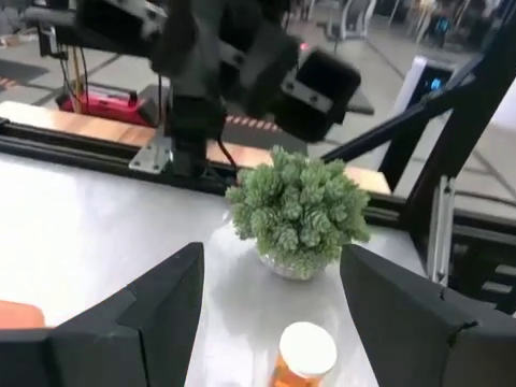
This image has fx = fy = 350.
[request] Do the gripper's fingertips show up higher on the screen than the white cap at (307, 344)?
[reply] yes
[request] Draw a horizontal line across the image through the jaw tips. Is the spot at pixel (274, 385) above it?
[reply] no
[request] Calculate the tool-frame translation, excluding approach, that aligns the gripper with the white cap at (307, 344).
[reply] right: 0.042 m, then down: 0.151 m
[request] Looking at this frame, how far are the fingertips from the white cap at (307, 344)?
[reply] roughly 0.200 m
